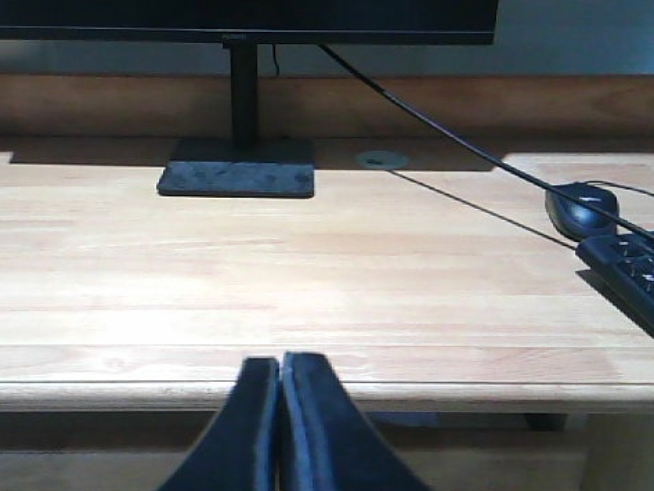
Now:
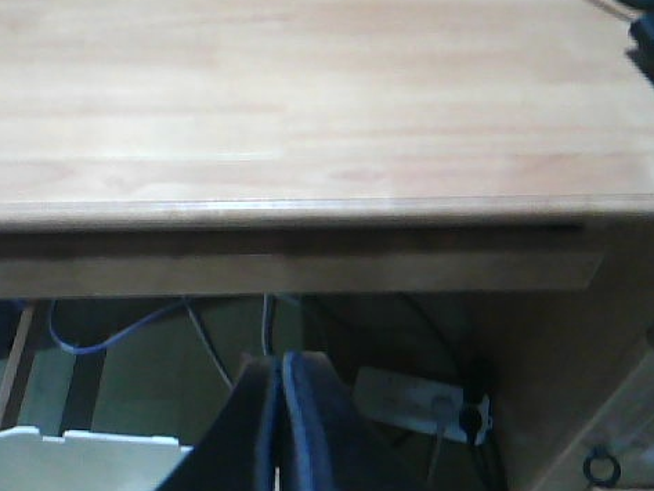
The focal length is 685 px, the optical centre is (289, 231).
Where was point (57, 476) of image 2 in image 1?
out of view
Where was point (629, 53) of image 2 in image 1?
[579, 272]
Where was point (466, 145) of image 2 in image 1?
[441, 339]
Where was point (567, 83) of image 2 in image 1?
[528, 294]
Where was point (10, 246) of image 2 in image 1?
[3, 433]
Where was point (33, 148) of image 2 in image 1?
[42, 335]
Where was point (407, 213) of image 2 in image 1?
[389, 394]
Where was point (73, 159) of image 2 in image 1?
[78, 344]
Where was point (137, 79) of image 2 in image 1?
[144, 284]
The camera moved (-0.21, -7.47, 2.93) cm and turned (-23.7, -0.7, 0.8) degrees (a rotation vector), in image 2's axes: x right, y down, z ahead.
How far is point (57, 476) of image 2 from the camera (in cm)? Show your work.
In image 1: out of view, so can't triangulate
Depth by eye ~ 66.6 cm
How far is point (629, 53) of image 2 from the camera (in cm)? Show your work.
In image 1: (579, 272)
Lens distortion: small
Corrected for the turn = (579, 272) rotated by (23.7, 0.7, -0.8) degrees = (607, -27)
Disparity in y = -27 - 53 = -80 px
Pixels from centre = -27 - 231 = -258 px
Depth = (focal length * move down - pixels from centre * move ahead) / disparity = (685 * (-7.47) - (-258) * 2.93) / (-80) = (-5116.95 - (-755.94)) / (-80) = -4361.01 / (-80) = 54.5 cm
